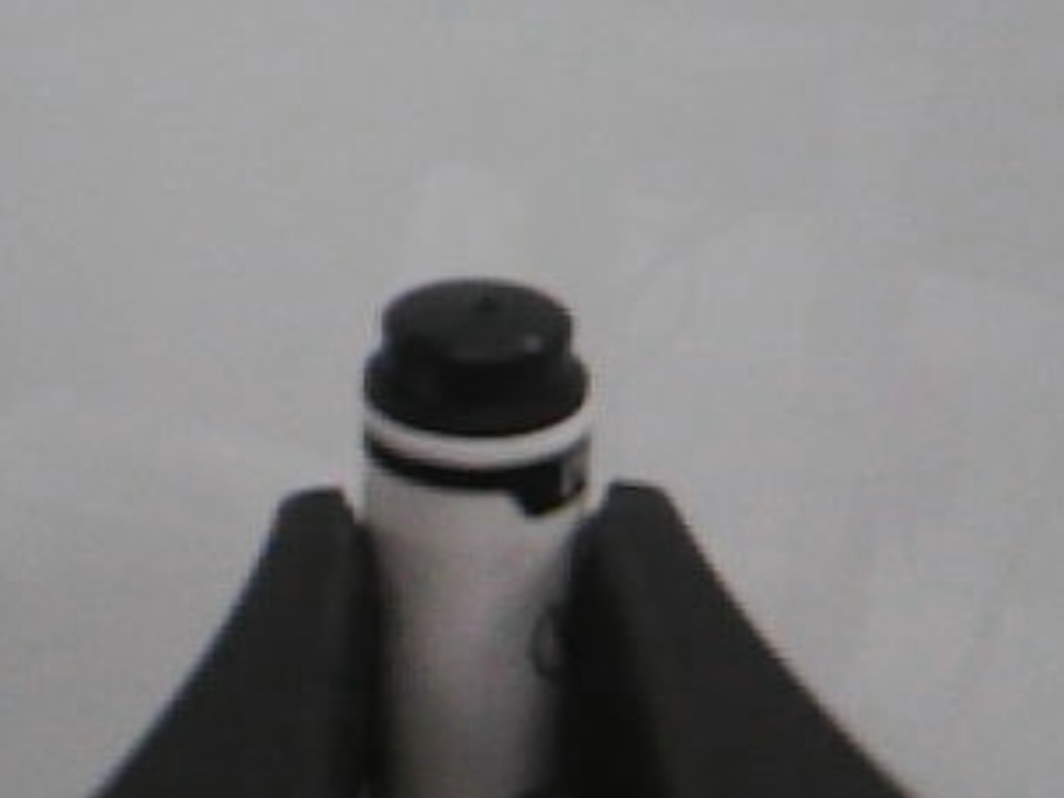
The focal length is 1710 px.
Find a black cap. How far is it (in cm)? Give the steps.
Position in the image: (474, 362)
Endpoints: (372, 358), (575, 358)
Size in the image = 575 − 372 = 203 px
True size ≈ 1.4 cm
Depth = focal length × true size / size in the image = 1710 × 1.4 / 203 = 11.8 cm
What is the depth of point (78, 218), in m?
0.255
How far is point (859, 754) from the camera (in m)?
0.082
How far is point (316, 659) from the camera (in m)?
0.090
